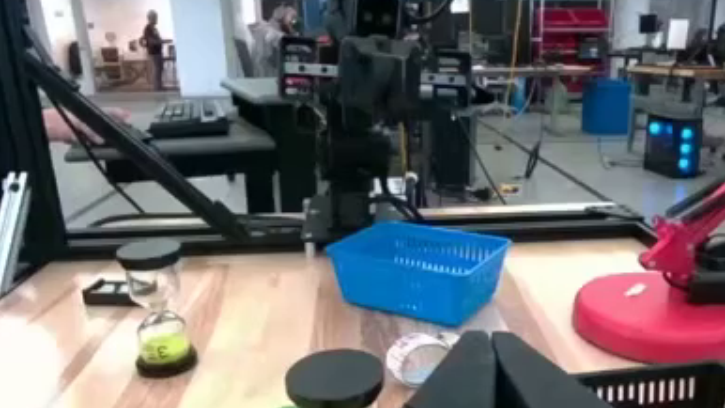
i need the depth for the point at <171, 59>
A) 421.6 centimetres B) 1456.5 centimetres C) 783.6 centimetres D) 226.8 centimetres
A)

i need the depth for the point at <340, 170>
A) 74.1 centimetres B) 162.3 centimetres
A)

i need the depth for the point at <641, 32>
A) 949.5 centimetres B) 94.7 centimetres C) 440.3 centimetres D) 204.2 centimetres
C)

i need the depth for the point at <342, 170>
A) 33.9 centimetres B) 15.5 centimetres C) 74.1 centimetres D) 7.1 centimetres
C)

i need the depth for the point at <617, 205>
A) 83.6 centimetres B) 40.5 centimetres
A)

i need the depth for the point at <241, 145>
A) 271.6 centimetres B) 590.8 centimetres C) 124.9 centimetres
C)

